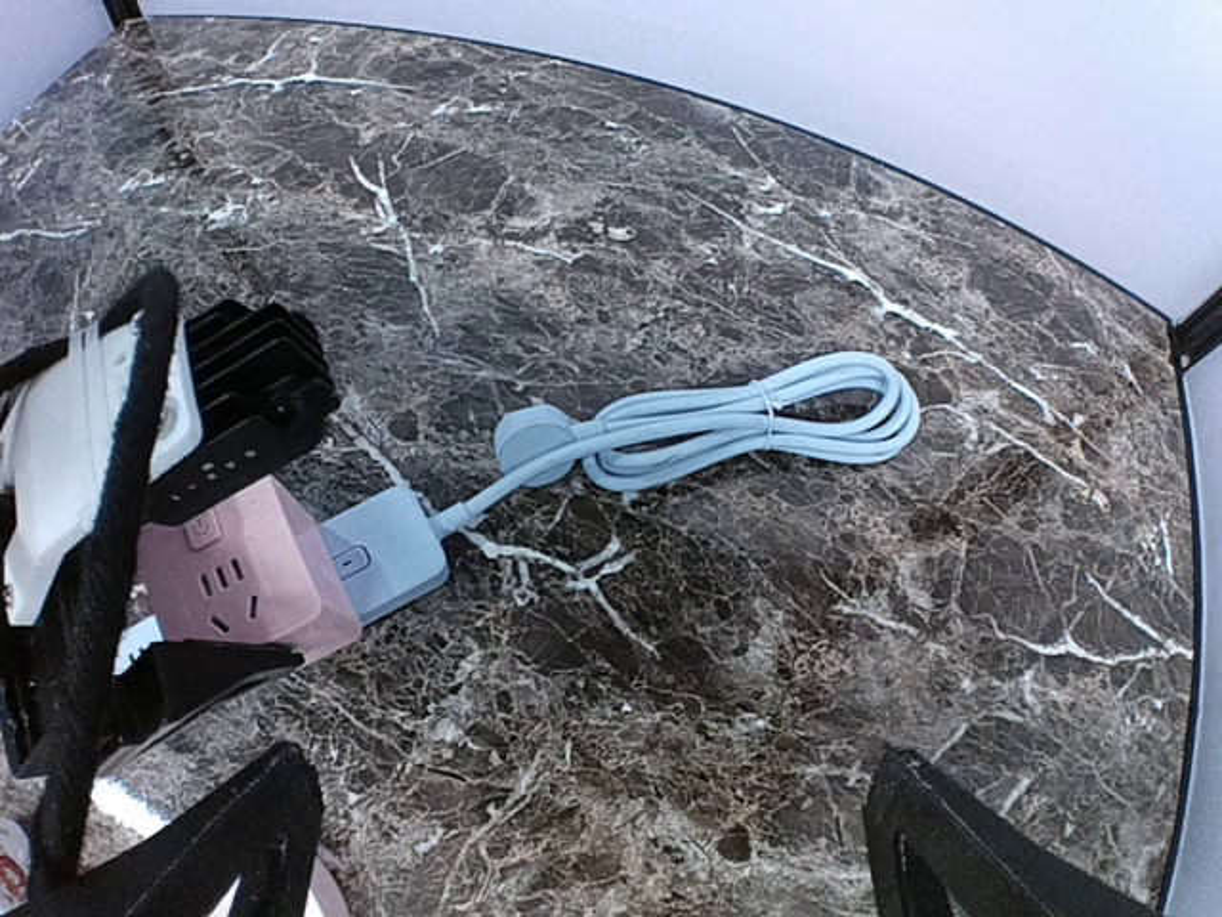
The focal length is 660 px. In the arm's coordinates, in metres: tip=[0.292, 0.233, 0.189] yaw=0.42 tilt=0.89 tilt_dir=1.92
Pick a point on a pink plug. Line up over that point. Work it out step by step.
Pink plug: at (243, 574)
Where the gripper would land: (561, 767)
Gap right in the image ≈ -0.109 m
Gap up in the image ≈ 0.057 m
Image right, in the arm's axes = (cos(yaw), sin(yaw)) = (cos(0.42), sin(0.42)) = (0.913, 0.408)
Image up, in the arm's axes = (-sin(yaw), cos(yaw)) = (-0.408, 0.913)
Move = gap right × image right + gap up × image up = -0.109 × (0.913, 0.408) + 0.057 × (-0.408, 0.913) = (-0.123, 0.008) m
New position = tip + move = (0.292, 0.233) + (-0.123, 0.008) = (0.169, 0.241) m
Distance to move = √((-0.123)² + 0.008²) = 0.123 m
Lined up to begin with (within 0.02 m)? 0.123 ≥ 0.02, so no
